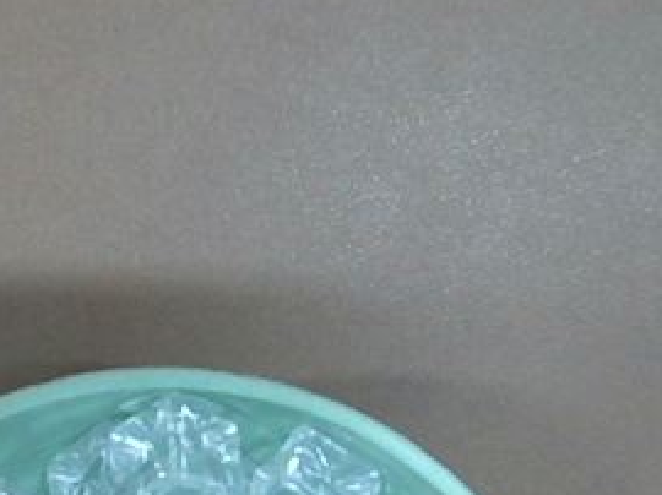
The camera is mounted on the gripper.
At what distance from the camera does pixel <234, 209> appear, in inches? 7.6 in, roughly.
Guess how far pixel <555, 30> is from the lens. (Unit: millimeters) That's 199 mm.
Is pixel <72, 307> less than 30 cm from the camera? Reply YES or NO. YES
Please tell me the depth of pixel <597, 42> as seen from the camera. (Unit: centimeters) Estimated at 19.9 cm.
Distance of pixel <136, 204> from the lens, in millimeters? 190 mm.
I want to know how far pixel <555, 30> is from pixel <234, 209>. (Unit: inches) They're about 2.9 in apart.
